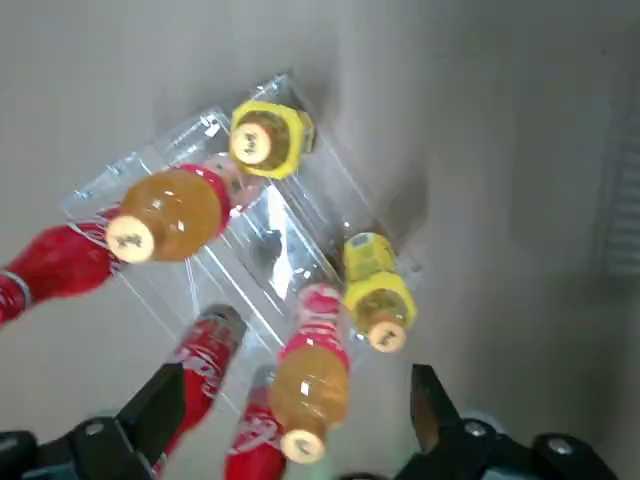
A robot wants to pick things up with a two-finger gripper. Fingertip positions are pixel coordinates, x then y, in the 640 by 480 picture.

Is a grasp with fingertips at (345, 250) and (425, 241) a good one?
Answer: No

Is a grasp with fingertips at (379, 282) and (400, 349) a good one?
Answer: Yes

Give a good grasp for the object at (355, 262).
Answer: [[342, 306], [418, 299]]

